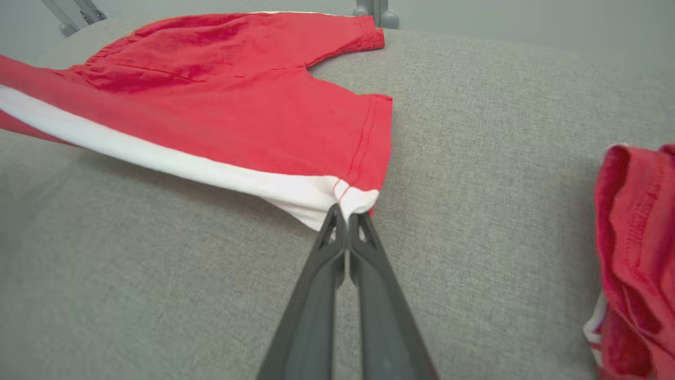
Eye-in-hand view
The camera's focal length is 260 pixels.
Question: the depth at the surface at (x=186, y=138)?
(A) 10 centimeters
(B) 18 centimeters
Answer: (B) 18 centimeters

Question: Would you say the surface at (x=344, y=306) is behind the garment at (x=237, y=105), depth-wise, from the camera's view?
(A) No
(B) Yes
Answer: (A) No

Question: What's the camera-distance offset of the surface at (x=497, y=33) beyond the surface at (x=295, y=266)?
(A) 22 centimeters
(B) 34 centimeters
(C) 52 centimeters
(D) 80 centimeters
Answer: (B) 34 centimeters

